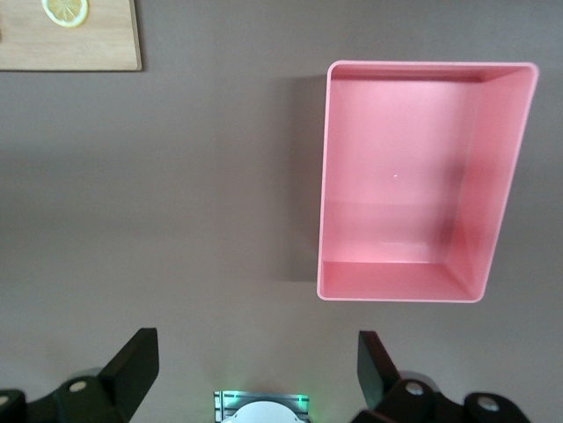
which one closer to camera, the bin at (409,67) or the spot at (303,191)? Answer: bin at (409,67)
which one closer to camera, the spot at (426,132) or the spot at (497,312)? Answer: spot at (426,132)
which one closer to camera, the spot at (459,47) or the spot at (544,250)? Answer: spot at (459,47)
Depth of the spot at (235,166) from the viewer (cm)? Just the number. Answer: 53.3
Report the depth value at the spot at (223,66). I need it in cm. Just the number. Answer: 48.4
